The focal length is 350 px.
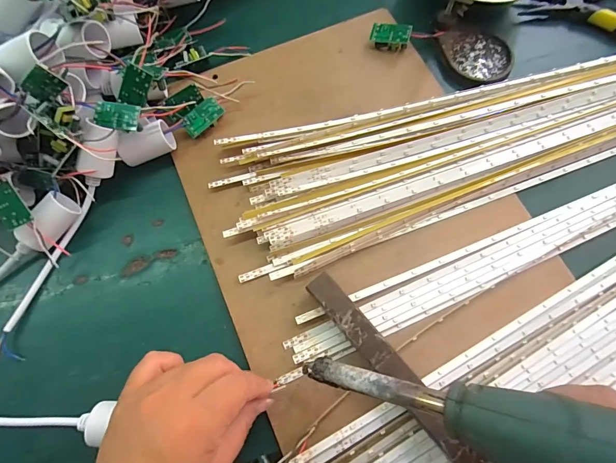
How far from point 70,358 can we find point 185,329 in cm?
9.0

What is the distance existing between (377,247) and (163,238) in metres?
0.182

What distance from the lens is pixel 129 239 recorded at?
0.302 metres

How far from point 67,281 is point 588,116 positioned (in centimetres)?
47.3

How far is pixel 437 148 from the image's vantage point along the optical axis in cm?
30.8

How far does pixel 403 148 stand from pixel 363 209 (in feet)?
0.230

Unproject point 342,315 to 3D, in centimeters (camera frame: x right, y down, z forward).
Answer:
(2.5, 6.1, 25.6)

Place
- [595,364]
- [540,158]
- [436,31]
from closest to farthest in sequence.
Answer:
1. [595,364]
2. [540,158]
3. [436,31]

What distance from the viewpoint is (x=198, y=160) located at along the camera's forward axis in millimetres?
320

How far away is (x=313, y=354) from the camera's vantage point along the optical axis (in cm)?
26.1

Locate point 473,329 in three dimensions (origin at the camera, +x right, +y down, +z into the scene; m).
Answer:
(0.128, 0.075, 0.271)

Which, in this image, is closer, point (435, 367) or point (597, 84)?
point (435, 367)

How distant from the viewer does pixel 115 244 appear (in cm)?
30.2

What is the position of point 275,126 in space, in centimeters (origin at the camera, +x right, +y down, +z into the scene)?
(-3.1, -9.9, 33.3)

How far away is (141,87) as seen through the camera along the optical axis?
0.282 meters

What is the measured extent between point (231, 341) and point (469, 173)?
242 mm

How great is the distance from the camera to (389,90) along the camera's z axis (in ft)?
1.116

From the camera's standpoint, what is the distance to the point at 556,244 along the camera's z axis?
29.2cm

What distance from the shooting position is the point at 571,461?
14.3 centimetres

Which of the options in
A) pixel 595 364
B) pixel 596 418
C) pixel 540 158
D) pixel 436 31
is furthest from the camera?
pixel 436 31

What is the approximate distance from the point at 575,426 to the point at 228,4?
0.446 meters

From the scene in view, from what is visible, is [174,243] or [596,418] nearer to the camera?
[596,418]

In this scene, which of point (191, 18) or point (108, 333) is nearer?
point (108, 333)
